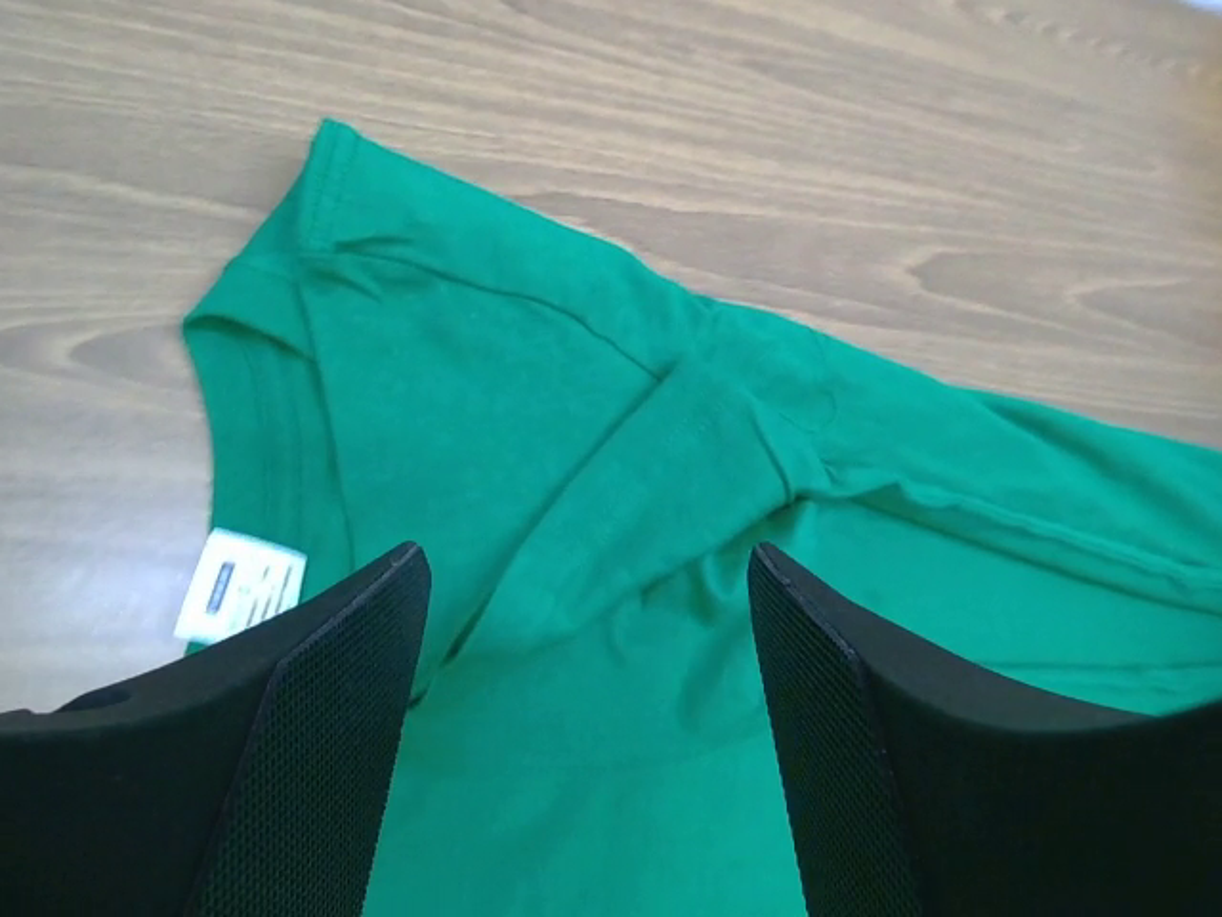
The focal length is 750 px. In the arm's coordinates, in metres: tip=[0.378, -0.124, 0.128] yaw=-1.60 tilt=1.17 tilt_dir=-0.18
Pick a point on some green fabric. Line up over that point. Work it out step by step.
Green fabric: pixel (443, 371)
Where the gripper would land: (493, 605)
Gap right in the image ≈ -0.019 m
Gap up in the image ≈ 0.080 m
Image right, in the arm's axes = (cos(yaw), sin(yaw)) = (cos(-1.60), sin(-1.60)) = (-0.029, -1.000)
Image up, in the arm's axes = (-sin(yaw), cos(yaw)) = (1.000, -0.029)
Move = gap right · image right + gap up · image up = -0.019 · (-0.029, -1.000) + 0.080 · (1.000, -0.029) = (0.081, 0.017) m
New position = tip + move = (0.378, -0.124) + (0.081, 0.017) = (0.459, -0.107) m
Distance to move = √(0.081² + 0.017²) = 0.083 m
Already lined up (within 0.02 m)? 0.083 ≥ 0.02, so no
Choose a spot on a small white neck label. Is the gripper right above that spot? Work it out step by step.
Small white neck label: pixel (249, 577)
Where the gripper would land: (493, 605)
Gap right in the image ≈ -0.074 m
Gap up in the image ≈ 0.006 m
Image right, in the arm's axes = (cos(yaw), sin(yaw)) = (cos(-1.60), sin(-1.60)) = (-0.029, -1.000)
Image up, in the arm's axes = (-sin(yaw), cos(yaw)) = (1.000, -0.029)
Move = gap right · image right + gap up · image up = -0.074 · (-0.029, -1.000) + 0.006 · (1.000, -0.029) = (0.008, 0.074) m
New position = tip + move = (0.378, -0.124) + (0.008, 0.074) = (0.386, -0.050) m
Distance to move = √(0.008² + 0.074²) = 0.074 m
Lined up (within 0.02 m)? 0.074 ≥ 0.02, so no
